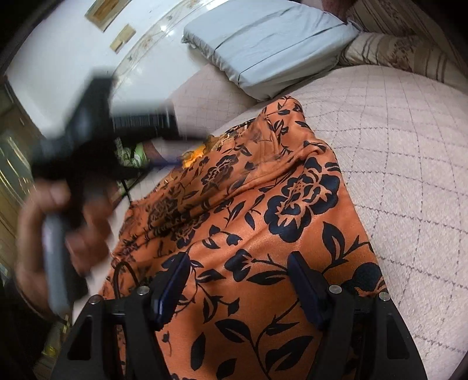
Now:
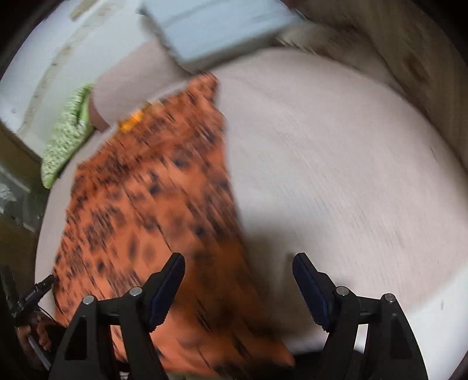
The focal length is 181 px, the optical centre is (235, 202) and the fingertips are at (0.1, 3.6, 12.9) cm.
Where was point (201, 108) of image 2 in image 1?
[286, 134]
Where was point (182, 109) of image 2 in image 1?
[257, 137]
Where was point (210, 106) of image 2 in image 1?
[301, 130]
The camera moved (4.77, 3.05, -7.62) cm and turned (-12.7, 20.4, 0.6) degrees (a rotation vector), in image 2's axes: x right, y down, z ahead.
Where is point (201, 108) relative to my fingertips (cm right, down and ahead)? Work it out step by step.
Same point in image 1: (286, 134)
Lens distortion: too large to triangulate
Depth by eye: about 25.3 cm
Right of the camera: about -5.5 cm
Down from the camera: about -14.8 cm
From the fingertips = (right, down, depth) - fingertips = (-5.5, -14.8, 25.3) - (0.1, 3.6, 12.9) = (-5.6, -18.4, 12.4) cm
If I closed now, would that point be between the fingertips? no
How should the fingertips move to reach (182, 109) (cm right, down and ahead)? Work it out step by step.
Same point in image 1: (257, 137)
Lens distortion: too large to triangulate
Depth by eye: about 26.6 cm
Right of the camera: about -9.1 cm
Down from the camera: about -15.8 cm
From the fingertips = (right, down, depth) - fingertips = (-9.1, -15.8, 26.6) - (0.1, 3.6, 12.9) = (-9.2, -19.4, 13.7) cm
If I closed now, would that point be between the fingertips? no
